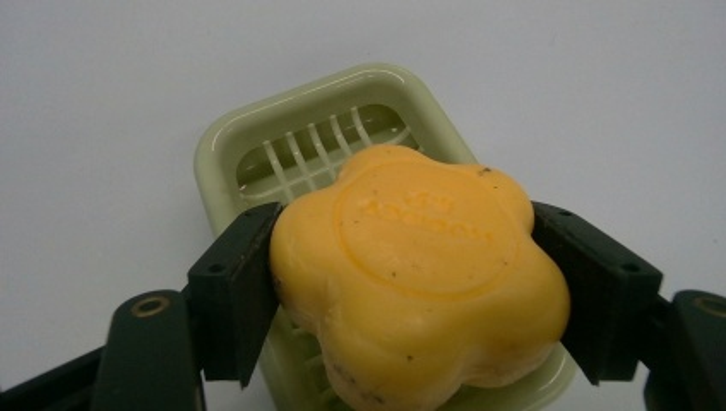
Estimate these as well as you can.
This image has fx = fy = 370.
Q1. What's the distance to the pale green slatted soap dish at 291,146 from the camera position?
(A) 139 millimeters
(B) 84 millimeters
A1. (A)

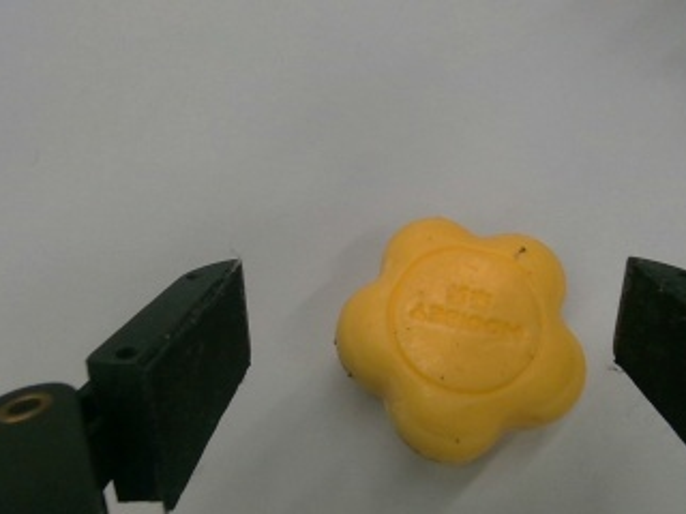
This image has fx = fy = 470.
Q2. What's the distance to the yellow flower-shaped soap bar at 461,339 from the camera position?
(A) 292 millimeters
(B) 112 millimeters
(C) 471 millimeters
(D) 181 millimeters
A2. (B)

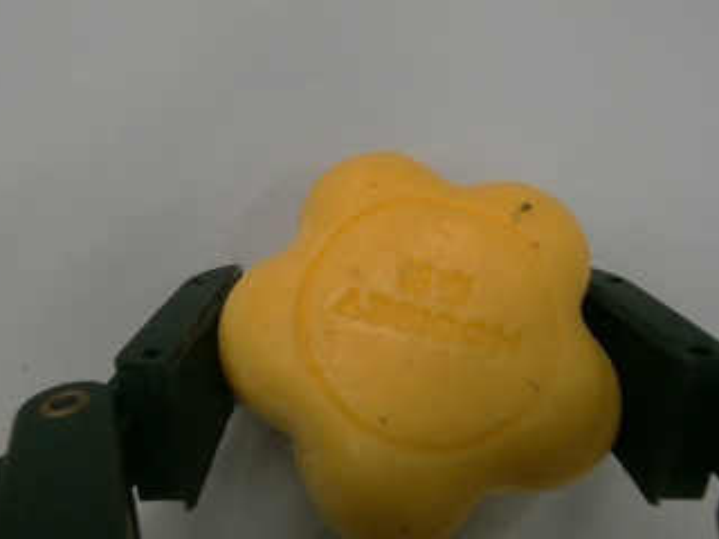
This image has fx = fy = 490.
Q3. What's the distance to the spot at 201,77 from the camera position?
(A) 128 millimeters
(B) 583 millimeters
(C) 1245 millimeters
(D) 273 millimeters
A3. (A)

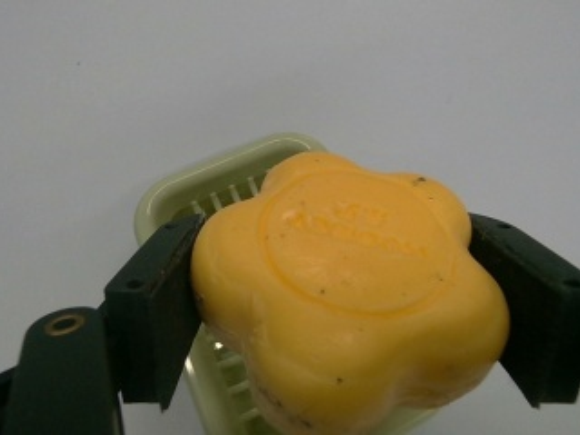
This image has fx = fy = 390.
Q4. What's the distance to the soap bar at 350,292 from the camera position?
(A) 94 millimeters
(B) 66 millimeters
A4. (B)

